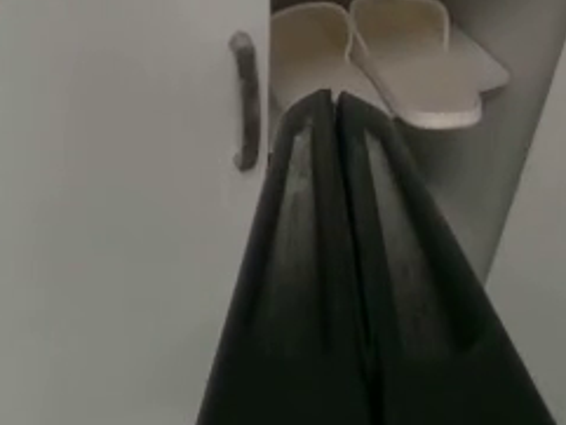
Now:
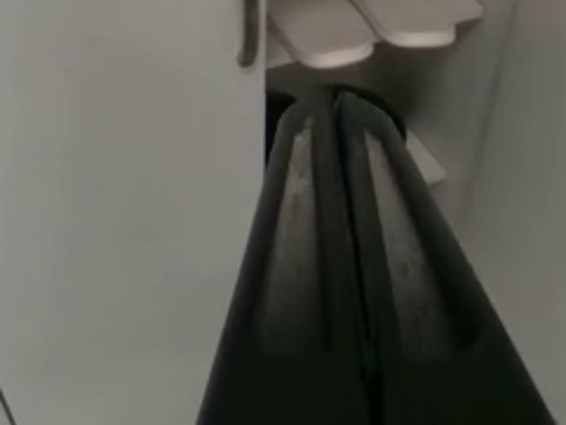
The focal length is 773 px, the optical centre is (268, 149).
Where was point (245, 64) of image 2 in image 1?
[244, 168]
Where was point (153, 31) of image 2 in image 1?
[135, 139]
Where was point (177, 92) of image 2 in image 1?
[164, 201]
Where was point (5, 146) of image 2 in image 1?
out of view
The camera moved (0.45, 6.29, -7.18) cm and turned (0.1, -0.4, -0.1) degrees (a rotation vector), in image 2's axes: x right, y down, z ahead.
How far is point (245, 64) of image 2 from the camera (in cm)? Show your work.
Same point in image 1: (244, 168)
Lens distortion: small
Corrected for the turn = (244, 168) rotated by (-0.1, 0.4, 0.1) degrees = (249, 169)
Parallax in y = 169 - 64 = 105 px
Pixels from centre = 169 - 149 = 20 px
Depth = (focal length * move down - pixels from centre * move ahead) / parallax = (773 * 6.29 - 20 * (-7.18)) / 105 = (4862.17 - (-143.6)) / 105 = 5005.77 / 105 = 47.7 cm
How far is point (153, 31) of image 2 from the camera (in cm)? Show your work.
Same point in image 1: (135, 139)
Lens distortion: small
Corrected for the turn = (135, 139) rotated by (-0.1, 0.4, 0.1) degrees = (141, 140)
Parallax in y = 140 - 31 = 109 px
Pixels from centre = 140 - 149 = -9 px
Depth = (focal length * move down - pixels from centre * move ahead) / parallax = (773 * 6.29 - (-9) * (-7.18)) / 109 = (4862.17 - 64.62) / 109 = 4797.55 / 109 = 44.0 cm
